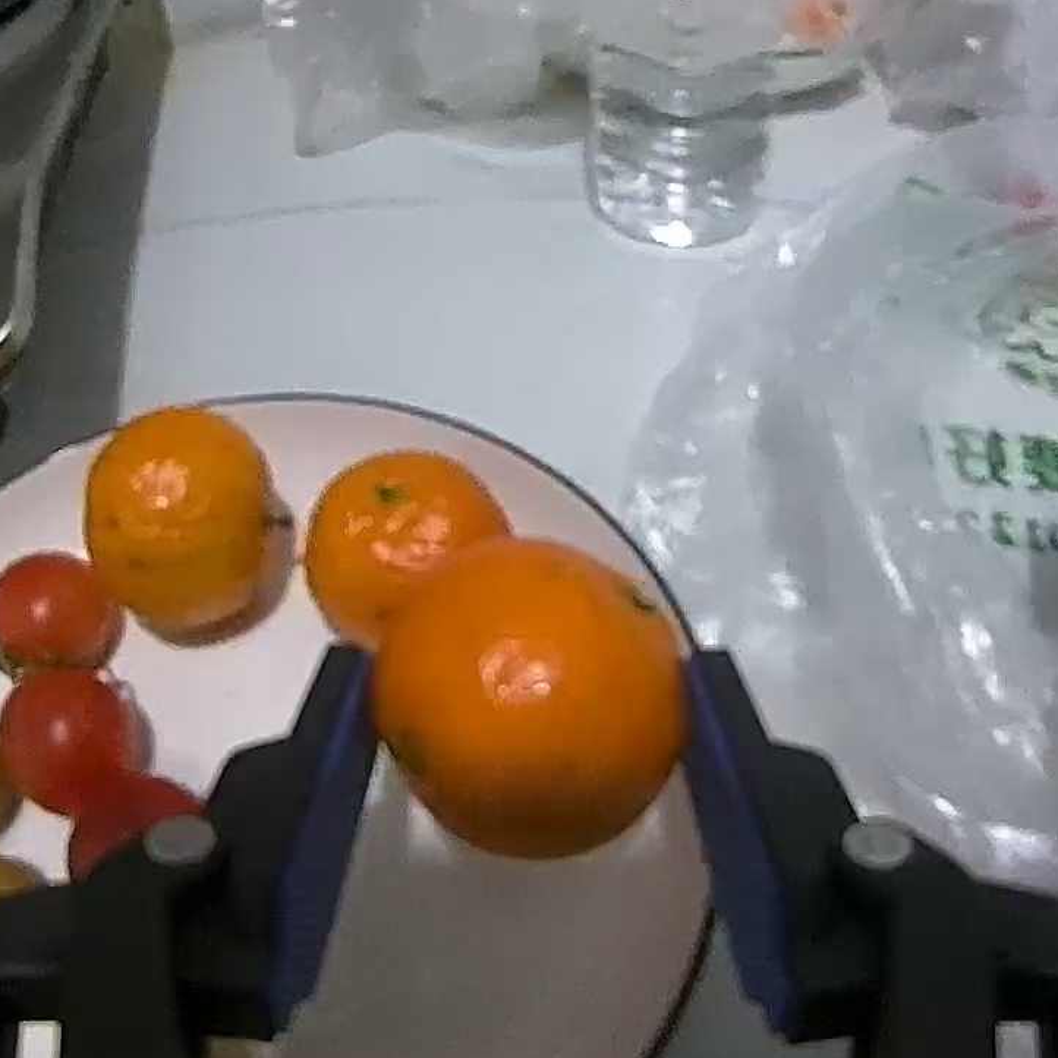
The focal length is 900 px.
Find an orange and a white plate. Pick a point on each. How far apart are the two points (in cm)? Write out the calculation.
Orange: pixel (523, 677), depth ≈ 10.2 cm
White plate: pixel (491, 1007), depth ≈ 12.6 cm
Difference in the image plane ≈ 6.4 cm
Depth difference = 12.6 - 10.2 = 2.4 cm
Total distance = √(difference in the image plane² + depth difference²) = √(6.4² + 2.4²) = 6.8 cm
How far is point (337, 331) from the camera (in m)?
0.27
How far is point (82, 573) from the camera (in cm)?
17.2
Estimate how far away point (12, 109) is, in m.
0.23
